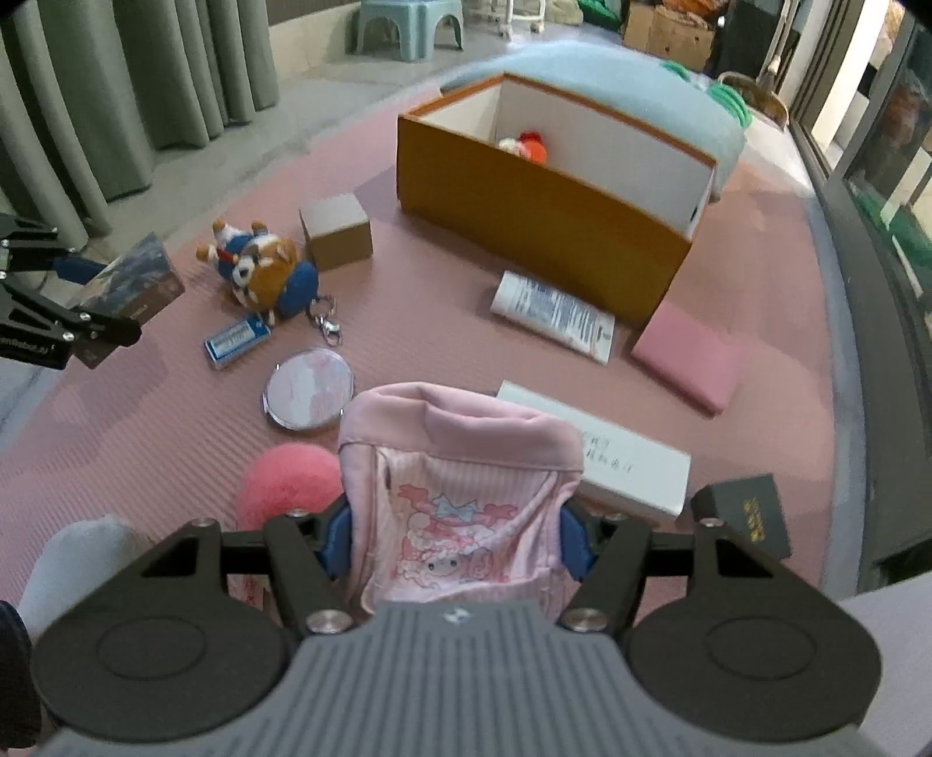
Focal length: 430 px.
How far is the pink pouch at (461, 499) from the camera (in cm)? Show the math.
Physical size ~ 5.8 cm
Edge pixels: (347, 496), (563, 502)
Size in pixels = sqrt((563 - 347)**2 + (502 - 496)**2) = 216 px
Distance = focal length * physical size / size in pixels = 430 * 5.8 / 216 = 11.5 cm
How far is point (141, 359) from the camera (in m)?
0.301
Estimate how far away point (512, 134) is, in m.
0.491
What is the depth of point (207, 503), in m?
0.256
